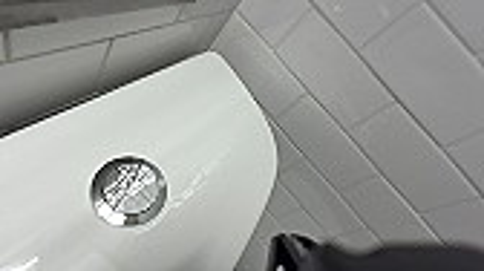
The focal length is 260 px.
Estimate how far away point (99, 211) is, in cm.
19.3
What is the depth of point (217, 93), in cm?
33.3
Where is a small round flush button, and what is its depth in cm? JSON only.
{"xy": [128, 191], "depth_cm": 21.1}
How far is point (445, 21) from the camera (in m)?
0.256
